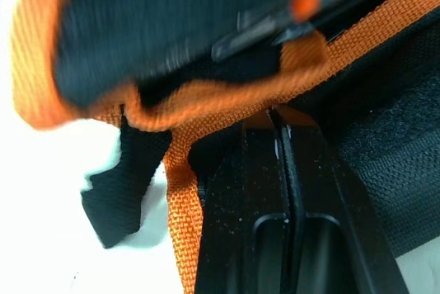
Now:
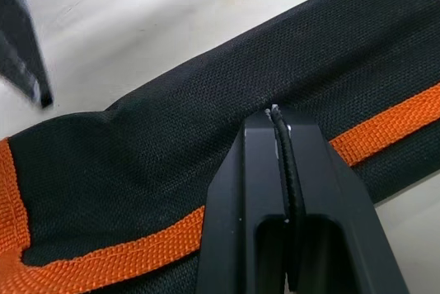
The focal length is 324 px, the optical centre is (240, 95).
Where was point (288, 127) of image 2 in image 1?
on the gripper
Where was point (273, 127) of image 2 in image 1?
on the gripper
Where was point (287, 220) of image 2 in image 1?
on the gripper
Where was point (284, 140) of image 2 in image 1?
on the gripper
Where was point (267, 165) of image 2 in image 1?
on the gripper
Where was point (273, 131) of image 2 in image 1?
on the gripper
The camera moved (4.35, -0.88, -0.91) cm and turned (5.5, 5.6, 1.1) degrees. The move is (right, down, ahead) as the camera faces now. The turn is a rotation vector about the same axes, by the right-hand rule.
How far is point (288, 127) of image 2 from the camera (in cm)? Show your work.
In image 1: it moves with the camera, so can't triangulate
Depth ≈ 7.7 cm
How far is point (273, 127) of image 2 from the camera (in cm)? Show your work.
In image 1: it moves with the camera, so can't triangulate
Depth ≈ 8.2 cm
